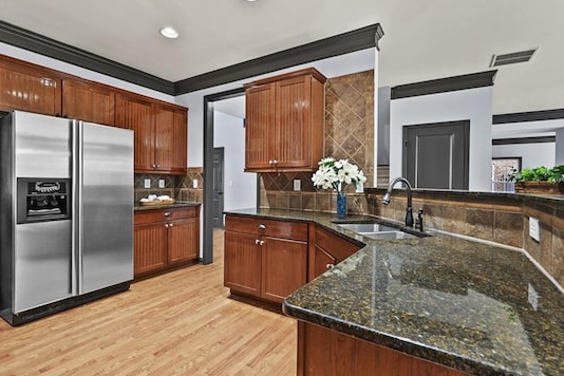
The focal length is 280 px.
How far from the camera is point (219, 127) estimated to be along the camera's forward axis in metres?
6.72

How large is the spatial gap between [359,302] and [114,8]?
10.1ft

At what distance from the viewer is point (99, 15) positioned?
8.62ft

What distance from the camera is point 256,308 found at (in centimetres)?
273

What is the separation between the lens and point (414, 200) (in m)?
1.93

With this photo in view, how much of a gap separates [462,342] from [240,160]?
6.39 metres

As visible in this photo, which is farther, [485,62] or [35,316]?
[485,62]

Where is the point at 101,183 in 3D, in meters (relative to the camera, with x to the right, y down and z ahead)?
(-1.79, -0.05, 2.93)

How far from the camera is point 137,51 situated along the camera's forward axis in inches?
131

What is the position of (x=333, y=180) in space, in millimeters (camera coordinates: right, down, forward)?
(466, -71, 2464)

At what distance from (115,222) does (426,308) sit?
315 cm

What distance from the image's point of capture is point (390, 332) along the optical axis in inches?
22.6

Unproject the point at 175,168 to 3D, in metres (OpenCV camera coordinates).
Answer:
(-1.51, -0.28, 4.13)

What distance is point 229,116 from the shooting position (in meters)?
6.66

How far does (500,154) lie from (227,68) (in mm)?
5746

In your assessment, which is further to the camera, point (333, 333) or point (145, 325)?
point (145, 325)

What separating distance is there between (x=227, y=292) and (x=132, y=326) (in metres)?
0.95

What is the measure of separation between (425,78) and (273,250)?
10.2 feet

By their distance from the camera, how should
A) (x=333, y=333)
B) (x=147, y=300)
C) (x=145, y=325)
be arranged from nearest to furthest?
1. (x=333, y=333)
2. (x=145, y=325)
3. (x=147, y=300)

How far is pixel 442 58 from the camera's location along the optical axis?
3128mm

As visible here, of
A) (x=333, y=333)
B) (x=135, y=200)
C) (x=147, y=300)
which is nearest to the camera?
(x=333, y=333)

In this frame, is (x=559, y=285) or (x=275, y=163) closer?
(x=559, y=285)

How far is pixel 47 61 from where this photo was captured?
10.3 ft
